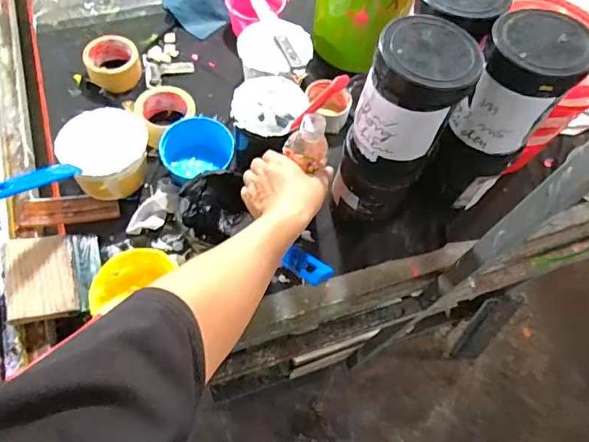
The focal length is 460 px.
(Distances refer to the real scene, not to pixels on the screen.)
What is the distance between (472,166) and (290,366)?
0.759m

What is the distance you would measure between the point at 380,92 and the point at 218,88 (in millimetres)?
414

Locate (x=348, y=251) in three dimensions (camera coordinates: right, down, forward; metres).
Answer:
(0.086, 0.050, 0.743)

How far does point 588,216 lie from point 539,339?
1.137 m

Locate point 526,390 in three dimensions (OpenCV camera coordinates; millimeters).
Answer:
(754, 550, 1527)

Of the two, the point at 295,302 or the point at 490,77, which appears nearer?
the point at 490,77

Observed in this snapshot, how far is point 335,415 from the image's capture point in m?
1.427

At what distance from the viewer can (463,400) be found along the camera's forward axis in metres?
1.531

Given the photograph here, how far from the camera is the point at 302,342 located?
77.9cm

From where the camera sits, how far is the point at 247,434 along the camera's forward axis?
1354 mm

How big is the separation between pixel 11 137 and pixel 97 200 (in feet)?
0.662

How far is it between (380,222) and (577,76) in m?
0.330

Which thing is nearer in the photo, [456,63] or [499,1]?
[456,63]

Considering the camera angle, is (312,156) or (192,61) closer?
(312,156)

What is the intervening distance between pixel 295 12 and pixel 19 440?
102.9cm

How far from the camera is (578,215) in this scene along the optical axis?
812 mm

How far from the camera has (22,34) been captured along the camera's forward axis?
0.996m

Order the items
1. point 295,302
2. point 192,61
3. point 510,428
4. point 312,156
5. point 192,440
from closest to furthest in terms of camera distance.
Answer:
point 312,156 → point 295,302 → point 192,61 → point 192,440 → point 510,428

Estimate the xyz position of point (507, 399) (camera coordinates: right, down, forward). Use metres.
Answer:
(0.688, 0.579, 1.517)

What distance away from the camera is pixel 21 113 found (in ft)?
2.698

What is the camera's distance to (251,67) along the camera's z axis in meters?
0.818

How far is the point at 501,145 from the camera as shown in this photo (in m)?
0.593

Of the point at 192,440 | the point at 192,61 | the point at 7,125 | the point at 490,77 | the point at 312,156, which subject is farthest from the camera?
the point at 192,440
